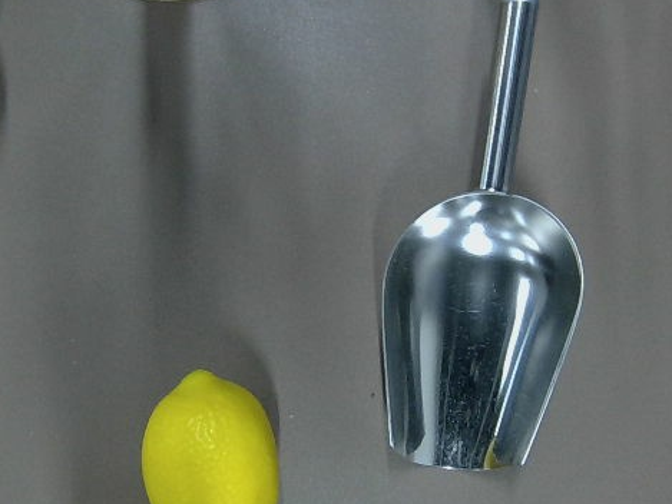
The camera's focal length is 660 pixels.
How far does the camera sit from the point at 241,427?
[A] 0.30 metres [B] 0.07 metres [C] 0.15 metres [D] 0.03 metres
A
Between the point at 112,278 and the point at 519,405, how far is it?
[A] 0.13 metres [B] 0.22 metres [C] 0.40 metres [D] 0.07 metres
B
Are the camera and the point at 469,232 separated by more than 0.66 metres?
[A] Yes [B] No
B
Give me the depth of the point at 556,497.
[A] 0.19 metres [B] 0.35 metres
B
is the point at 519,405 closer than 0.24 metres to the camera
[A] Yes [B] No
B
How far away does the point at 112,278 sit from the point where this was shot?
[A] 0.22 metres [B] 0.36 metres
B
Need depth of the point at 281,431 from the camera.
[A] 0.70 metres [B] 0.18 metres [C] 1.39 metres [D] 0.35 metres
D
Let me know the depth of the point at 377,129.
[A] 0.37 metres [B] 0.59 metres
A
